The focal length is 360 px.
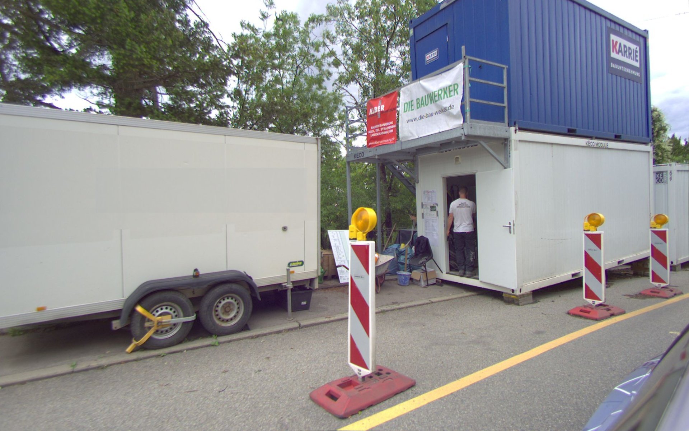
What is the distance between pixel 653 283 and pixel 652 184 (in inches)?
117

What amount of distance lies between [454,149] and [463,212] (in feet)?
4.07

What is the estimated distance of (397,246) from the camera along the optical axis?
880 centimetres

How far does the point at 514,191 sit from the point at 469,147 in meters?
1.35

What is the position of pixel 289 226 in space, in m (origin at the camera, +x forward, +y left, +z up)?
(5.12, 0.72, -0.21)

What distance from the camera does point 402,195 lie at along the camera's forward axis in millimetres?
13987

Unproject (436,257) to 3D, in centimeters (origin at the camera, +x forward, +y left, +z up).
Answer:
(784, -212, -98)

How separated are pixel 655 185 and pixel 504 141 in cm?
762

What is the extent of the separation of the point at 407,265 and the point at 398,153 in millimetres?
2391

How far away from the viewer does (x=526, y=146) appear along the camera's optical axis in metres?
6.34

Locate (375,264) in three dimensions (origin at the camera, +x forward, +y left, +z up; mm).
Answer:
(7080, -700, -1013)

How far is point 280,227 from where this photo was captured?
198 inches

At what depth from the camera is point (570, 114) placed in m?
7.08

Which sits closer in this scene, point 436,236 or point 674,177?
point 436,236

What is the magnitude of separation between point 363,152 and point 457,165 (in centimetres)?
203

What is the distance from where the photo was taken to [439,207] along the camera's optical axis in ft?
25.2

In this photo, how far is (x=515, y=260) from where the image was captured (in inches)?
239

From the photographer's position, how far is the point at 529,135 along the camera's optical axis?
6.32 m

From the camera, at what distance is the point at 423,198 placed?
812 centimetres

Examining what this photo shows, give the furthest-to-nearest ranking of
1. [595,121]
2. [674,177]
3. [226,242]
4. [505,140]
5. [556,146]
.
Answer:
[674,177] > [595,121] > [556,146] > [505,140] > [226,242]

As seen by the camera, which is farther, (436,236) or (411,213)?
(411,213)

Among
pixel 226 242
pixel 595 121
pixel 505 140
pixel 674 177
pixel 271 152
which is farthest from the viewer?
pixel 674 177
